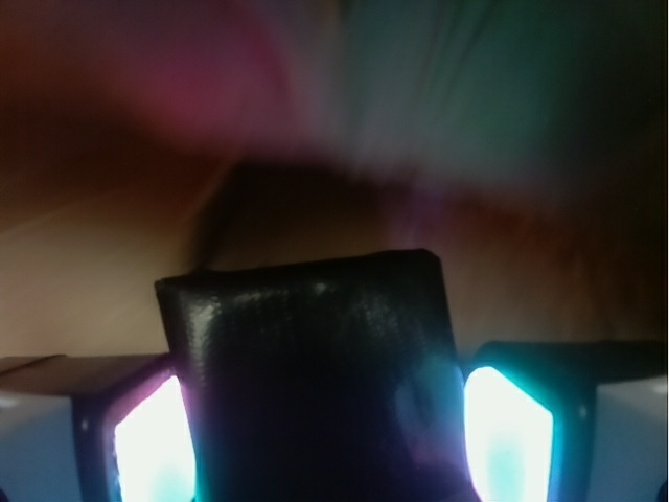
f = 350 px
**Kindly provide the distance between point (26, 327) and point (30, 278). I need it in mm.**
13 millimeters

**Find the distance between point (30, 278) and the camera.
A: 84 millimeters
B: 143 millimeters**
A

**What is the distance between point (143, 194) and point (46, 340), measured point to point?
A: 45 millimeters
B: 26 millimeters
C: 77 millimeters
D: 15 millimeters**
A

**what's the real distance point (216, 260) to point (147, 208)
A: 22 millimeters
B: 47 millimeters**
A

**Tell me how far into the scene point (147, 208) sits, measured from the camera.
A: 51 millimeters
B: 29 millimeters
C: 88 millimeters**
C

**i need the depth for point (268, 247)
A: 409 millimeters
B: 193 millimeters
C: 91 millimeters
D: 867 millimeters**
C

